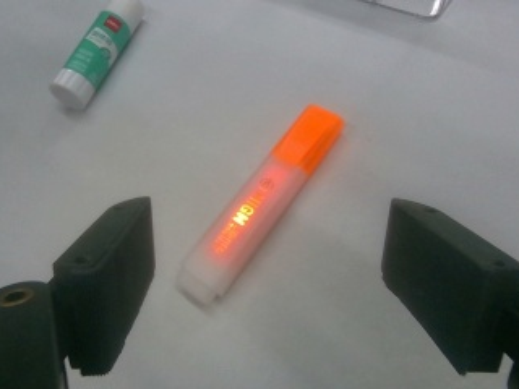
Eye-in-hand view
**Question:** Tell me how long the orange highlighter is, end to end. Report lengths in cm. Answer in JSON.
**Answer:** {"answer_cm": 12}

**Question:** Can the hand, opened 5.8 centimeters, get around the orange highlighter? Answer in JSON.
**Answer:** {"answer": true}

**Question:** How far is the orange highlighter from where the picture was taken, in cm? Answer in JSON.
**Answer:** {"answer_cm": 17}

